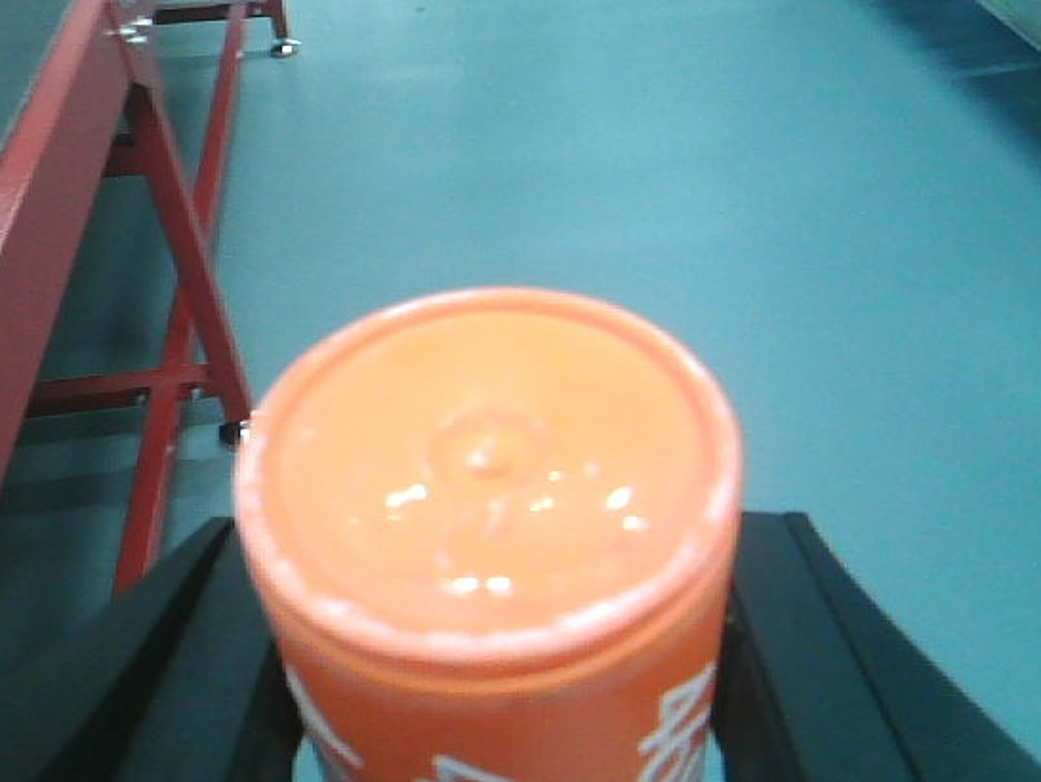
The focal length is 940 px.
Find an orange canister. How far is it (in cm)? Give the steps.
Location: (487, 483)
Edge pixels: (244, 547), (733, 547)
Apparent span = 733 - 244 = 489 px
True span: about 4.6 cm
Depth = focal length * true span / apparent span = 940 * 4.6 / 489 = 8.8 cm
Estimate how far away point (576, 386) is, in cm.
10.3
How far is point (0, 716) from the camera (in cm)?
7.9
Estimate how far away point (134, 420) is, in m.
1.55
